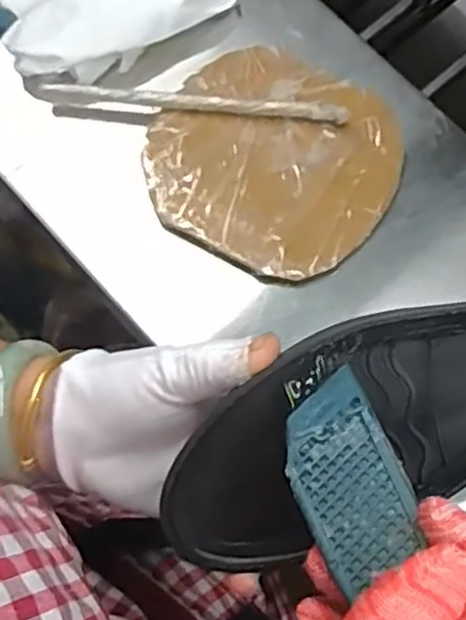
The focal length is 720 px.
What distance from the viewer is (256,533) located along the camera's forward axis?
0.915 feet

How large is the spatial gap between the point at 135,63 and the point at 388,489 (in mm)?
385

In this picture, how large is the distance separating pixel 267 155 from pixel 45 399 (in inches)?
8.90

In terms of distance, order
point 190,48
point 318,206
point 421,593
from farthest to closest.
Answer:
1. point 190,48
2. point 318,206
3. point 421,593

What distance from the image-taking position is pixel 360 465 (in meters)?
0.235

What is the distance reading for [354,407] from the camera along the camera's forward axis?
0.249 metres

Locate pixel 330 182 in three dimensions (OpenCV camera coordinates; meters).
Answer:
(0.062, -0.076, 0.461)

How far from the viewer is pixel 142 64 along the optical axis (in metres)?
0.522

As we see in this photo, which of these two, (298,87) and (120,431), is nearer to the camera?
(120,431)

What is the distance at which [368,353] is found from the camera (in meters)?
0.270

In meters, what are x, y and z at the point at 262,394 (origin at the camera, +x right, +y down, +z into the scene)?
(0.012, 0.033, 0.272)

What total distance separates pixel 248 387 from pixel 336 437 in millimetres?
42

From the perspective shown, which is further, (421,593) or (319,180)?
(319,180)

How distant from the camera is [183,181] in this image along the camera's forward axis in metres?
0.470

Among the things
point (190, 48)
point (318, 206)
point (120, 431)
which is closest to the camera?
point (120, 431)

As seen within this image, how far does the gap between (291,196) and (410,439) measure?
225 millimetres

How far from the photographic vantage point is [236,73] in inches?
19.68

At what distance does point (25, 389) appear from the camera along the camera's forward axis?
330mm

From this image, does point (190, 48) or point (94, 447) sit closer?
point (94, 447)

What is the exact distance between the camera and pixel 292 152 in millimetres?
472

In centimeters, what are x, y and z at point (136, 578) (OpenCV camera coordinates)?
(-5.7, 15.8, 40.6)

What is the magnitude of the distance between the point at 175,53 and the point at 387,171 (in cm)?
17.2

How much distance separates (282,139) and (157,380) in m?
0.239
